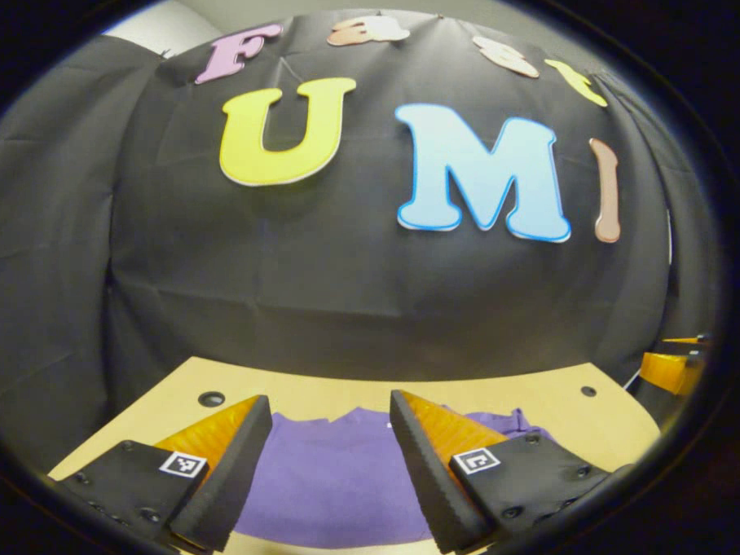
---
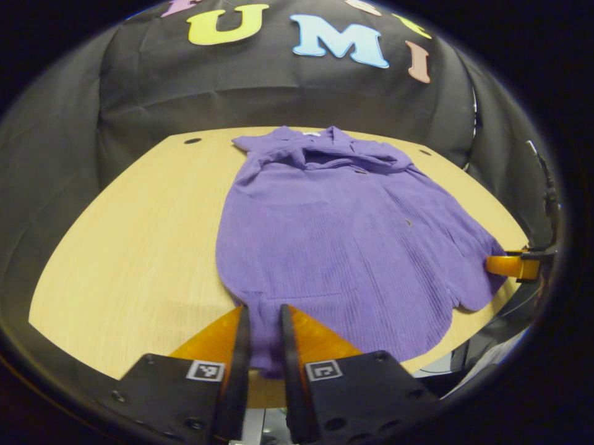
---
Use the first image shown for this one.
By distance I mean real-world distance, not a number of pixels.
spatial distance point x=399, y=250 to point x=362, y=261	7.7 centimeters.
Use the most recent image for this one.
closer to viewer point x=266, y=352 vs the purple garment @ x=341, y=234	Point x=266, y=352.
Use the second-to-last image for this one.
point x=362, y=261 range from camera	51.1 centimeters.
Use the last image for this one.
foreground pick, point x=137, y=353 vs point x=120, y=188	Point x=137, y=353.
